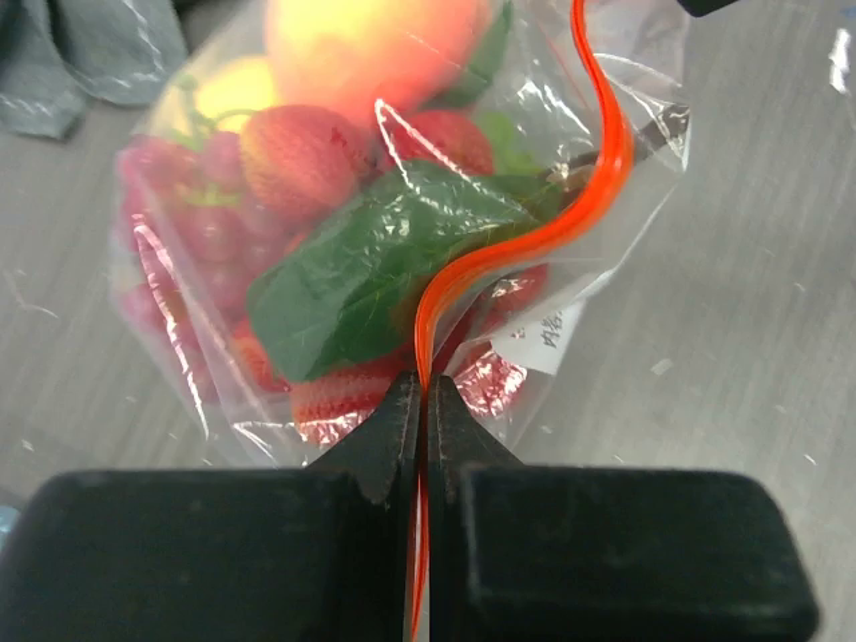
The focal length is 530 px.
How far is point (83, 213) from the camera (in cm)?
33.4
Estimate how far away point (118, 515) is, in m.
0.032
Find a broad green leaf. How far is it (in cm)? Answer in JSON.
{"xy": [335, 308], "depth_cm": 12.8}
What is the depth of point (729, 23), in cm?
26.4
